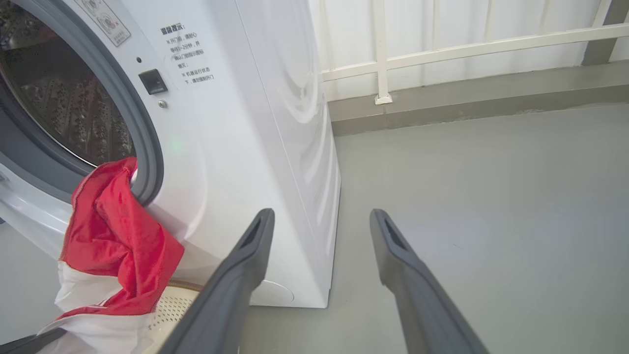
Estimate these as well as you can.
Looking at the spot at (53, 12) and the dimpled steel drum near (64, 108), the camera sits closer to the spot at (53, 12).
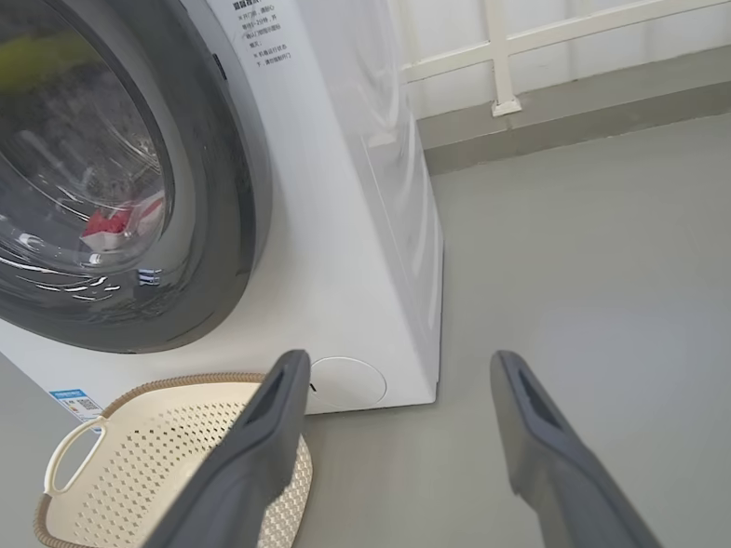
Looking at the spot at (307, 6) and the grey kerb near (629, 95), the camera sits closer to the spot at (307, 6).
